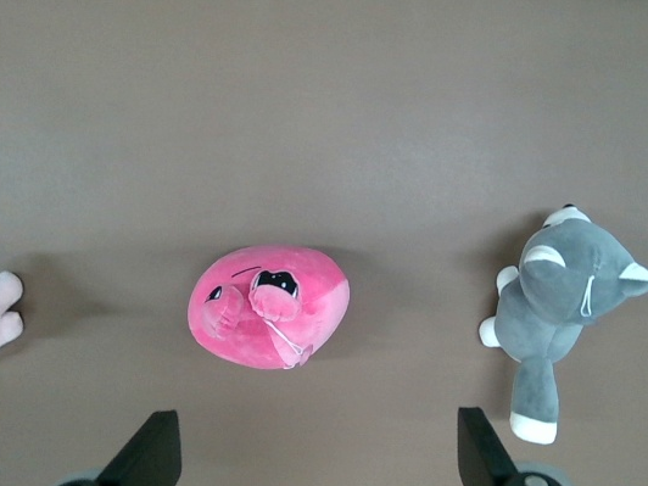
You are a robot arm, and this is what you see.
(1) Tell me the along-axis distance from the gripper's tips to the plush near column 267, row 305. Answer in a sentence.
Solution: Counting only the direction the gripper points, the plush near column 267, row 305 is ahead of the jaw tips by 289 mm.
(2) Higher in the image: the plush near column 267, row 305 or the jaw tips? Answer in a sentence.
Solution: The plush near column 267, row 305 is higher in the image.
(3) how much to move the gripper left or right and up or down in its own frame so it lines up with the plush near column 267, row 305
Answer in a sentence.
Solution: To line the gripper up with the plush near column 267, row 305 in its own frame, it should move 66 mm left and 31 mm down.
